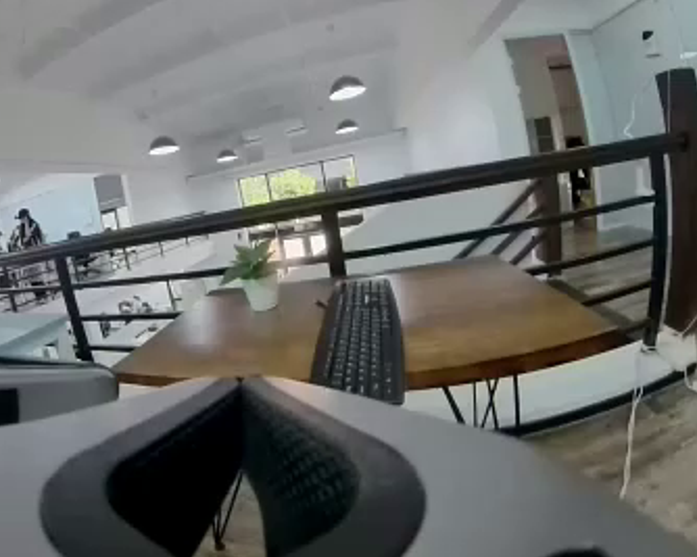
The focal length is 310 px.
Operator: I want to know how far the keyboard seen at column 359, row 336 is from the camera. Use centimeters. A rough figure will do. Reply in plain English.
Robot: From the lens, the keyboard seen at column 359, row 336 is about 61 centimeters away.
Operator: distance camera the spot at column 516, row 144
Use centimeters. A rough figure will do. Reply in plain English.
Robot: The camera is separated from the spot at column 516, row 144 by 340 centimeters.
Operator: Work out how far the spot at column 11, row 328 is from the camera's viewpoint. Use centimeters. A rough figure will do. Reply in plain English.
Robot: The picture puts the spot at column 11, row 328 at a depth of 72 centimeters.
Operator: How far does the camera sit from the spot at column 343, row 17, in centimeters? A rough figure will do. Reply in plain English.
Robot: The camera is separated from the spot at column 343, row 17 by 376 centimeters.
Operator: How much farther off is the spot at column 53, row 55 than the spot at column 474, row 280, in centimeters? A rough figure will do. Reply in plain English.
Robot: The offset in depth of the spot at column 53, row 55 relative to the spot at column 474, row 280 is 130 centimeters.
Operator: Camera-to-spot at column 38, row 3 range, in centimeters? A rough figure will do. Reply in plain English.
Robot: In camera coordinates, the spot at column 38, row 3 has a depth of 135 centimeters.
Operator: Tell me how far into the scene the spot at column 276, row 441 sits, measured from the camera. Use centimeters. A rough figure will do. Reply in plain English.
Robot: The distance between the camera and the spot at column 276, row 441 comes out to 9 centimeters.
